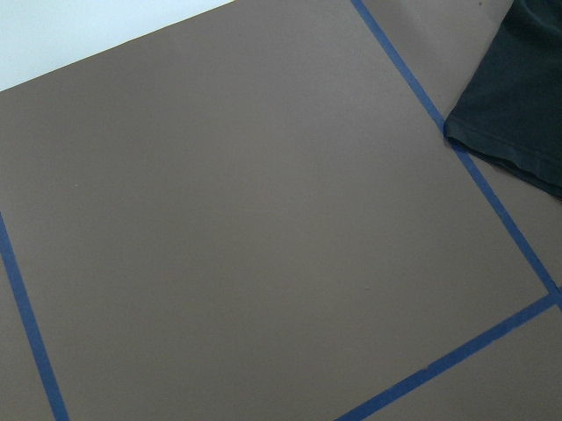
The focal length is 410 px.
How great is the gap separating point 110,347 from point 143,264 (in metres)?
0.071

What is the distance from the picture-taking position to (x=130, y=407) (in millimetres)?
319

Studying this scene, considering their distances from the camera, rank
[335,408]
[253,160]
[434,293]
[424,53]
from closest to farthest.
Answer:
[335,408], [434,293], [253,160], [424,53]

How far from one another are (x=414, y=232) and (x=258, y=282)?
0.145 metres

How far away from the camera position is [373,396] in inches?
12.83

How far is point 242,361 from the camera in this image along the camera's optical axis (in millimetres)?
331

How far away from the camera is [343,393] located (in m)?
0.326

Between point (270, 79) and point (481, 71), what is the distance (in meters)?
0.214

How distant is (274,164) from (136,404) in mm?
231

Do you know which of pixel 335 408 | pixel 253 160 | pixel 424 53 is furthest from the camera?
pixel 424 53

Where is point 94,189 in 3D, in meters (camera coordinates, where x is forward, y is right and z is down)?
(0.368, -0.168, -0.022)

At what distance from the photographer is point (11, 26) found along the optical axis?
42.4 cm

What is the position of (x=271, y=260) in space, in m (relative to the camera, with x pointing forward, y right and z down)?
(0.354, -0.008, 0.042)

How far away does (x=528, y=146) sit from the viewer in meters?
0.389

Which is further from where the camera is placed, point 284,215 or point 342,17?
point 342,17

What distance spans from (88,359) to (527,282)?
1.227 feet

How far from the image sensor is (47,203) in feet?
1.190

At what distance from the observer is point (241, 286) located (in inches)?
13.68

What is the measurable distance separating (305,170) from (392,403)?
0.209m

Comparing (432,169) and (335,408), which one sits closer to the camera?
(335,408)

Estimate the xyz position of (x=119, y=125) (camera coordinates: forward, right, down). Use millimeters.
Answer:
(386, -153, -83)

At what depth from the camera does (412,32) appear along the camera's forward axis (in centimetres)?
42.4

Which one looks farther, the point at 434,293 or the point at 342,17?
the point at 342,17
